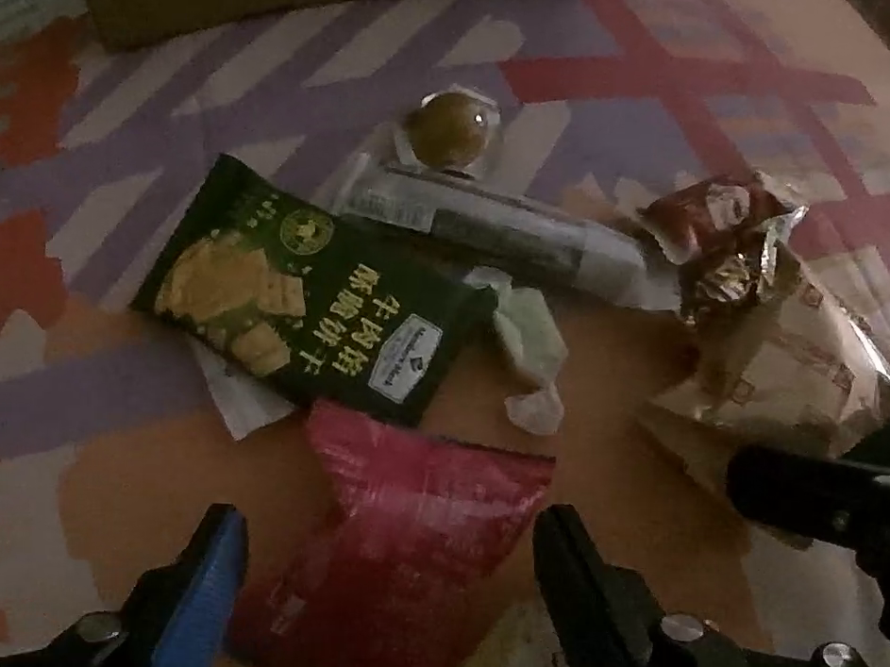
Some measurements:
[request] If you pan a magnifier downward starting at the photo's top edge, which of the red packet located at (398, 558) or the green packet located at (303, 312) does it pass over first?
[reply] The green packet.
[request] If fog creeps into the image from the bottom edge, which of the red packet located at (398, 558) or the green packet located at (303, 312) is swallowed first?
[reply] The red packet.
